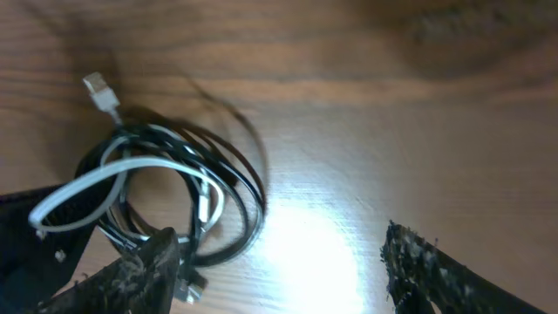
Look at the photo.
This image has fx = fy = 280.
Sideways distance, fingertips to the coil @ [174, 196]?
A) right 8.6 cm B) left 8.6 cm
B
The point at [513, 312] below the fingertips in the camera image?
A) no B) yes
B
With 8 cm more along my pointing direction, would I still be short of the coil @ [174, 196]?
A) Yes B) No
A
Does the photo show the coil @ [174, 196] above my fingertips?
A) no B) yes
B
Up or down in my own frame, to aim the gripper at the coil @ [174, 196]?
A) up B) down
B
